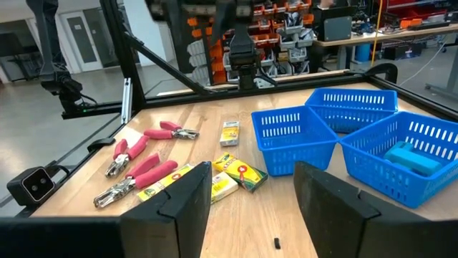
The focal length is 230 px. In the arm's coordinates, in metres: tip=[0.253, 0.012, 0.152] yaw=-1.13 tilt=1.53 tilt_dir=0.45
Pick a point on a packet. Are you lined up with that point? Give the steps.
Packet: pixel (242, 172)
Spot straight below the gripper: below the picture
Gap right in the picture ≈ -0.015 m
Gap up in the picture ≈ 0.203 m
Picture right, in the arm's axes = (cos(yaw), sin(yaw)) = (cos(-1.13), sin(-1.13)) = (0.427, -0.904)
Picture up, in the arm's axes = (-sin(yaw), cos(yaw)) = (0.904, 0.427)
Move = gap right × picture right + gap up × picture up = -0.015 × (0.427, -0.904) + 0.203 × (0.904, 0.427) = (0.177, 0.100) m
Target = tip + move = (0.253, 0.012) + (0.177, 0.100) = (0.430, 0.112) m
Length of the move = √(0.177² + 0.100²) = 0.203 m
Lined up (within 0.02 m)? 0.203 ≥ 0.02, so no
